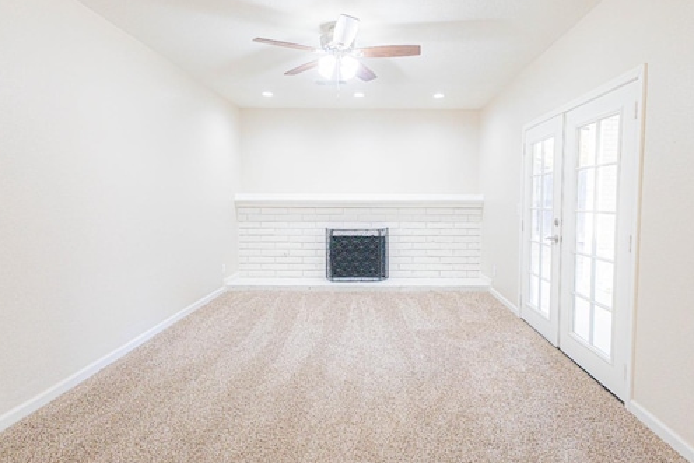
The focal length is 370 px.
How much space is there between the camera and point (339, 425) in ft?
6.40

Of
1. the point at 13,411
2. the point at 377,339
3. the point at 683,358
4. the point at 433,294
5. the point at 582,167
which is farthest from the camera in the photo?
the point at 433,294

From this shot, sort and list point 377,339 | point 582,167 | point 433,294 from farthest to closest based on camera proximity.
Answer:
point 433,294, point 377,339, point 582,167

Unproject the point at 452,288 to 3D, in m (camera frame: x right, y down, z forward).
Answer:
(1.42, 0.76, 4.76)

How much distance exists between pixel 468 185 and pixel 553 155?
7.37ft

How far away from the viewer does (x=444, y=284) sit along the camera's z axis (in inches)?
189

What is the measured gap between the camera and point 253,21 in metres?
2.64

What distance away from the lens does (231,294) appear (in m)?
4.80

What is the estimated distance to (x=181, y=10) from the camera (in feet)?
8.31

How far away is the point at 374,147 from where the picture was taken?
5.17 m

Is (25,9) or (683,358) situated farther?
(25,9)

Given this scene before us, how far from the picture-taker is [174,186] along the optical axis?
3638 millimetres

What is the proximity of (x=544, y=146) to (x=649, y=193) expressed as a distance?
142cm

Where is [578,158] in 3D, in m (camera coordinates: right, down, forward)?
(1.69, -0.53, 2.54)

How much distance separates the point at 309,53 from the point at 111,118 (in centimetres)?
162

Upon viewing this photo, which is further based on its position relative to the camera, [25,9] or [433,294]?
[433,294]

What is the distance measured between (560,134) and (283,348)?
2789 millimetres

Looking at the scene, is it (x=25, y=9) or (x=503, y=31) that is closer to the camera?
(x=25, y=9)

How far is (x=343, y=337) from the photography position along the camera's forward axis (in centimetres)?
324

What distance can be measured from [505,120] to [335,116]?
2315mm

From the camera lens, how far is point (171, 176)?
3586 millimetres

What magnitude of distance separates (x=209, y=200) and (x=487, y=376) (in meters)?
3.49

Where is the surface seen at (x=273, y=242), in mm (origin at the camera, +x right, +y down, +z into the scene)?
(-1003, 154, 5248)
